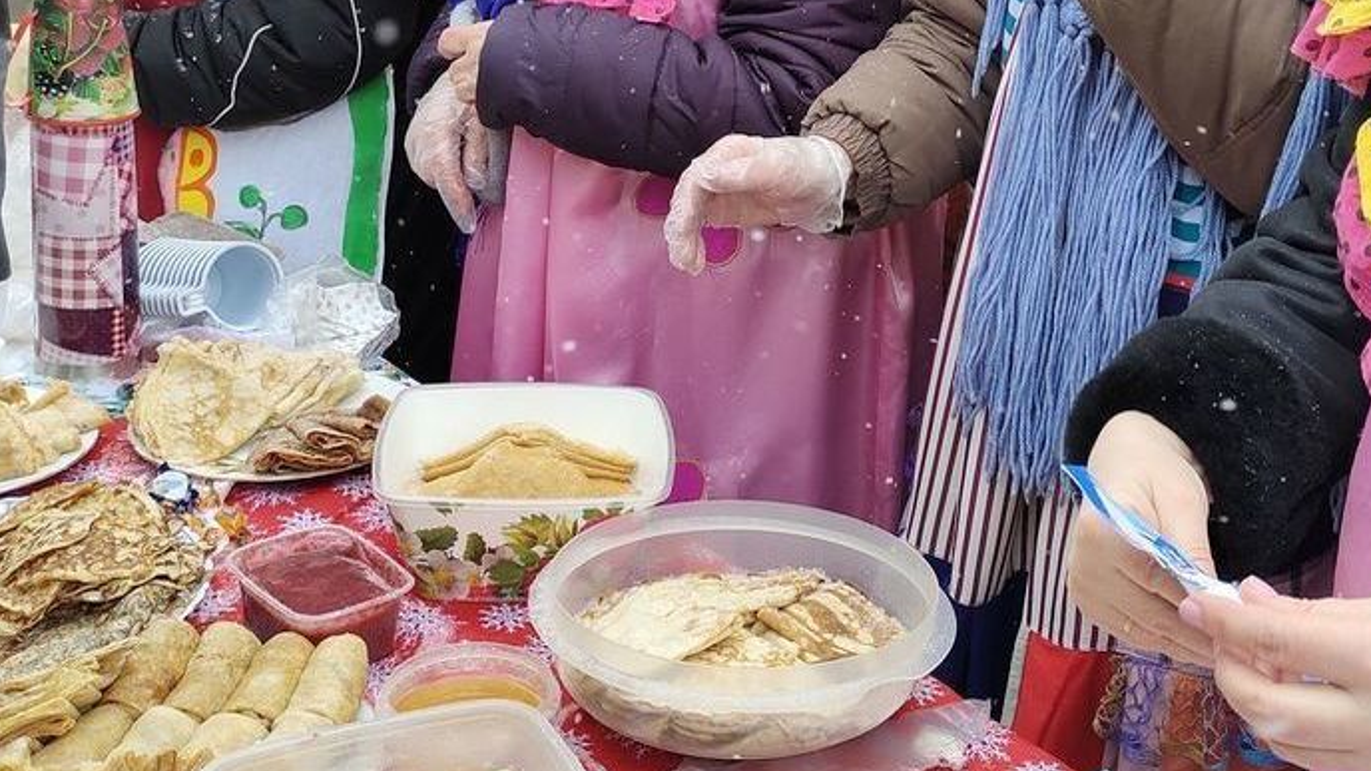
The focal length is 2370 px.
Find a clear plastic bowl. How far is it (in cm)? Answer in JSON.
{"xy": [738, 688], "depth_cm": 138.7}
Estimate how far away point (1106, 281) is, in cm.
172.9
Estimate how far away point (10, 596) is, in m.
1.51
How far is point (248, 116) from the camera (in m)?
2.34
